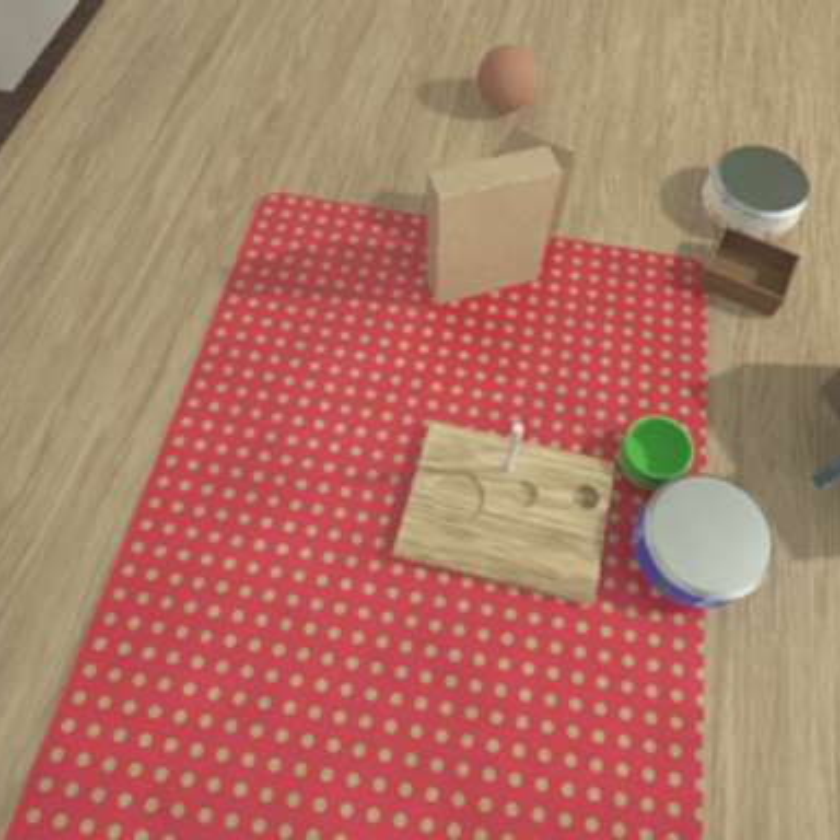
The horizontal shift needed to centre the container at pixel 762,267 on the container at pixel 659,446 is 193 mm.
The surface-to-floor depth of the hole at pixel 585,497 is 8 mm.
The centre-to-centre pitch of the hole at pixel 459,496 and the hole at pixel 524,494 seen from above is 45 mm.
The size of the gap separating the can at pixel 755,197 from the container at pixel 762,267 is 14 mm.
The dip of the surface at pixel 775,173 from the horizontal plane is 0°.
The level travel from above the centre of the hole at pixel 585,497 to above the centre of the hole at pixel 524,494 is 43 mm.
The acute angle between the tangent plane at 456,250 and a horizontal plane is 90°.
